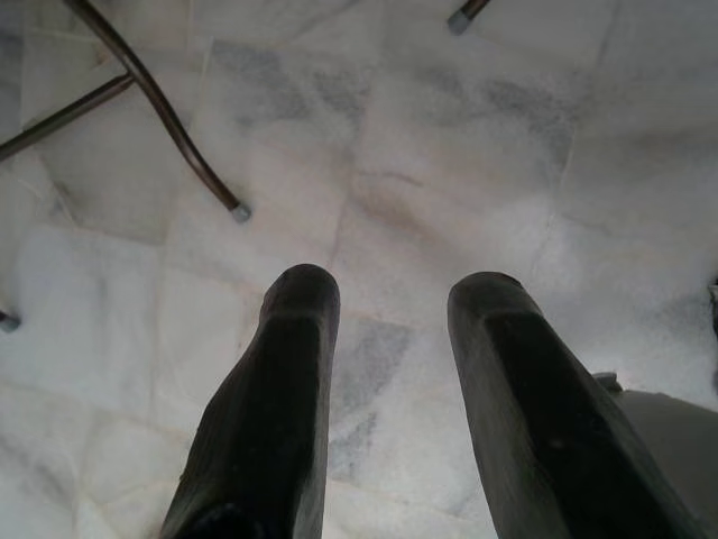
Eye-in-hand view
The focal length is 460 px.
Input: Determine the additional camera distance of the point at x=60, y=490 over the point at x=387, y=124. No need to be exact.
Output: 0.13 metres
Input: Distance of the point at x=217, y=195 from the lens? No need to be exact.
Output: 0.63 metres
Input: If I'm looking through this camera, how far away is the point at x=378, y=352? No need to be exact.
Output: 0.64 metres
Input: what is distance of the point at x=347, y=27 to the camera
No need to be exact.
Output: 0.65 metres
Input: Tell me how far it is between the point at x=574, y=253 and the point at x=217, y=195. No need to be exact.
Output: 0.49 metres
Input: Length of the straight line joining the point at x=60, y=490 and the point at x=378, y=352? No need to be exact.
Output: 0.61 metres
